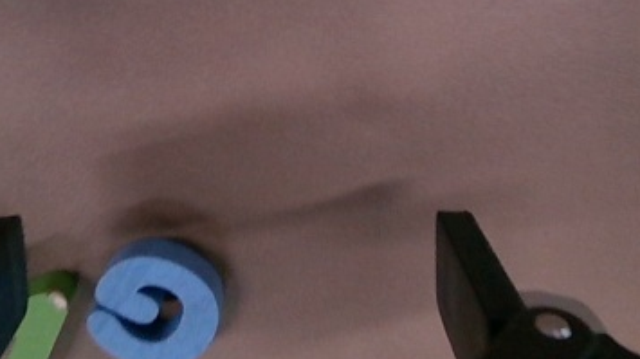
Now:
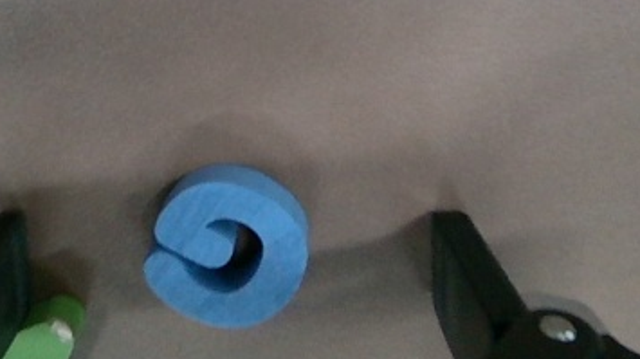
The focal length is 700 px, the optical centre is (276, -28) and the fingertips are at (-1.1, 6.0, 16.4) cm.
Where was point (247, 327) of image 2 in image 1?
out of view
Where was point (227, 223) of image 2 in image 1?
[154, 289]
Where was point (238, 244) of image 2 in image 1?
[163, 306]
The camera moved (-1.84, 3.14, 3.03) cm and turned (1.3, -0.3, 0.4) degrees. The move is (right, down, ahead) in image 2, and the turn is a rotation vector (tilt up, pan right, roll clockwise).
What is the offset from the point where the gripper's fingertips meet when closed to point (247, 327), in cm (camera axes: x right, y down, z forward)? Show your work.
Same point in image 1: out of view, so can't triangulate
Depth by eye ≈ 14.9 cm
Right of the camera = (x − centre x) × depth ÷ focal length = (247 − 276) × 14.9 ÷ 700 = -0.6 cm
Down from the camera = (y − centre y) × depth ÷ focal length = (327 − (-28)) × 14.9 ÷ 700 = 7.6 cm
From the fingertips = (right, down, depth) − fingertips = (-0.6, 7.6, 14.9) − (-1.1, 6.0, 16.4) = (0.5, 1.6, -1.5) cm
Between the fingers? maybe
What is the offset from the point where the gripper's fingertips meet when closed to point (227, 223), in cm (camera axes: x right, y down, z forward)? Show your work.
Same point in image 1: (154, 289)
Lens distortion: small
Corrected for the turn = (154, 289) rotated by (-1.3, 0.3, -0.4) degrees = (159, 309)
Disparity in y = 309 − 223 = 86 px
Pixels from centre = 309 − (-28) = 337 px
Depth = (focal length × move down − pixels from centre × move ahead) ÷ disparity = (700 × 3.14 − 337 × 3.03) ÷ 86 = (2198 − 1021.11) ÷ 86 = 1176.89 ÷ 86 = 13.7 cm
Right of the camera = (x − centre x) × depth ÷ focal length = (227 − 276) × 13.7 ÷ 700 = -1.0 cm
Down from the camera = (y − centre y) × depth ÷ focal length = (223 − (-28)) × 13.7 ÷ 700 = 4.9 cm
From the fingertips = (right, down, depth) − fingertips = (-1.0, 4.9, 13.7) − (-1.1, 6.0, 16.4) = (0.1, -1.1, -2.7) cm
Between the fingers? maybe
